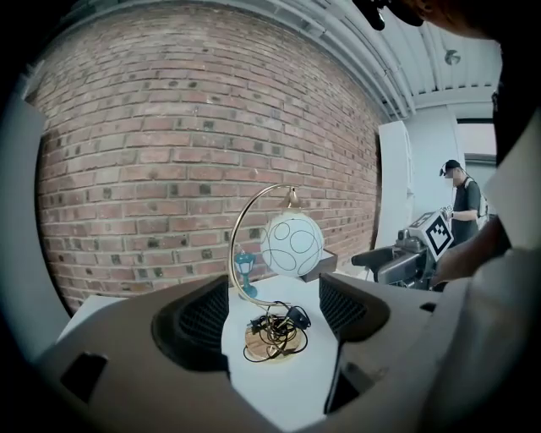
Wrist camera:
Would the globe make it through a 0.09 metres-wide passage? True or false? False
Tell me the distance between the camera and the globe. The globe sits about 0.210 metres away.
